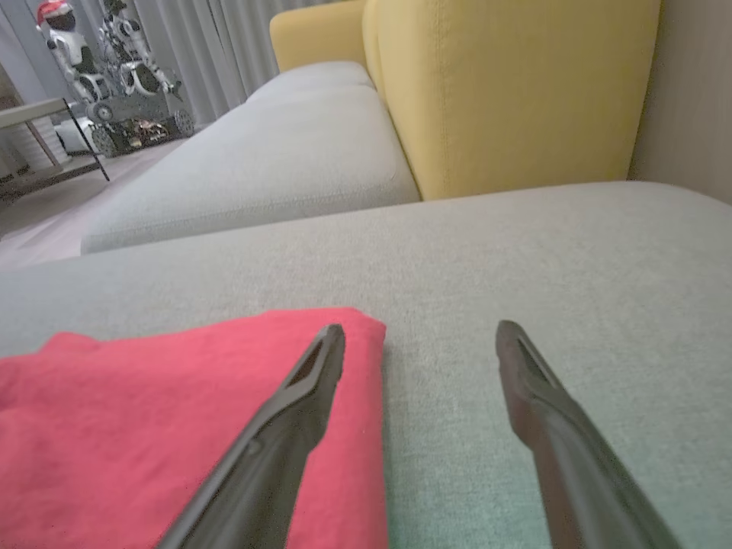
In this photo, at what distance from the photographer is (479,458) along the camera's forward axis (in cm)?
15.6

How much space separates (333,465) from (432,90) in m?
0.483

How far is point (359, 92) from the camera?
129.8cm

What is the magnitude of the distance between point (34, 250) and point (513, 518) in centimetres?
202.4

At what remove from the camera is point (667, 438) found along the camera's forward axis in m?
0.142

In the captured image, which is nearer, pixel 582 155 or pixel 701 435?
pixel 701 435

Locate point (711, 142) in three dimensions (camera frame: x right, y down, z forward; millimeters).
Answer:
(411, -160, 403)

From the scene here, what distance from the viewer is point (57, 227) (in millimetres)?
1805

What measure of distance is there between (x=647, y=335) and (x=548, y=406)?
17.0 cm

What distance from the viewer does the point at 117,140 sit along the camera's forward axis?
2.938 meters

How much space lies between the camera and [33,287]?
38.9cm

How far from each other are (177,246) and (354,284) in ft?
0.741

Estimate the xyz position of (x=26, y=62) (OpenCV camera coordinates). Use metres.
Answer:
(-2.648, -1.659, 3.262)

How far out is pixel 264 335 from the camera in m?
0.198

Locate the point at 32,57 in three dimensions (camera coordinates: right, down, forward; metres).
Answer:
(-2.628, -1.712, 3.297)

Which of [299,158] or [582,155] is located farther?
[299,158]

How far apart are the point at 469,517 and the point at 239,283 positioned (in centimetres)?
23.9

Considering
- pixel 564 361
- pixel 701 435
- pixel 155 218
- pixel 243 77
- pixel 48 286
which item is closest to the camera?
pixel 701 435

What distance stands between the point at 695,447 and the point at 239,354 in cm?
21.0

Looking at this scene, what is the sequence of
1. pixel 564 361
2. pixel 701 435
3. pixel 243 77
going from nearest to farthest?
pixel 701 435, pixel 564 361, pixel 243 77

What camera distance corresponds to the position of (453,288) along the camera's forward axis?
25.5cm

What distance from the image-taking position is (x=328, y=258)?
1.054ft
